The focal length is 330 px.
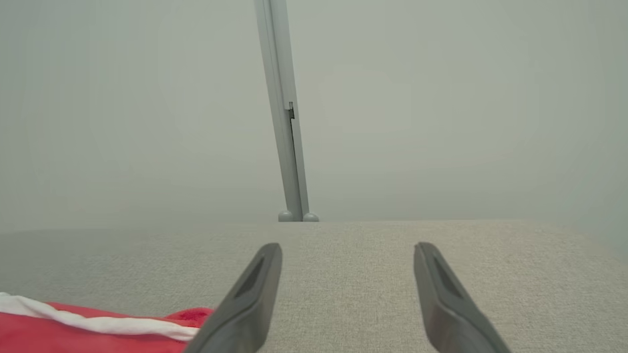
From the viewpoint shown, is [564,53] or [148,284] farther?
[564,53]

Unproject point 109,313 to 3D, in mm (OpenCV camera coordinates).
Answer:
(-197, 132, 315)

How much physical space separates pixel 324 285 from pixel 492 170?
529mm

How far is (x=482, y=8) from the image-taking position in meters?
0.601

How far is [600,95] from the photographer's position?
1.953 feet

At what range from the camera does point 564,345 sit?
0.239m

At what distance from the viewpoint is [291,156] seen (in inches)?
31.30

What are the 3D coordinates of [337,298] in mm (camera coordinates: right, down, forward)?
(23, 122, 317)

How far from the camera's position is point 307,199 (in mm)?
810

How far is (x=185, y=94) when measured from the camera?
786 millimetres

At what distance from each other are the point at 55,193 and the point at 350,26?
89.6cm

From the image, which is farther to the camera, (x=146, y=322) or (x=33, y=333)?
(x=33, y=333)

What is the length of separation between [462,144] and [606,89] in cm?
27.5

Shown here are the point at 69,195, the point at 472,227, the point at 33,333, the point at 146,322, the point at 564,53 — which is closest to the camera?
the point at 146,322

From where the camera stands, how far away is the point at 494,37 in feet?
2.002

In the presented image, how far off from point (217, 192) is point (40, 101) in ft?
1.521

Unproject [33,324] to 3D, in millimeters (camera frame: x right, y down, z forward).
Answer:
(-260, 136, 301)

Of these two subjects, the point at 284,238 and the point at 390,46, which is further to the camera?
the point at 390,46

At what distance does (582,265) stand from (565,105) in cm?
40.6

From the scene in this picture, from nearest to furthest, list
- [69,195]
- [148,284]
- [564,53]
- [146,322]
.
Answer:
1. [146,322]
2. [148,284]
3. [564,53]
4. [69,195]

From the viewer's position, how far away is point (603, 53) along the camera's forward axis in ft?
1.885

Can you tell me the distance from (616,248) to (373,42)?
0.716m

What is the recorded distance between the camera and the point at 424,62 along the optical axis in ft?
2.139
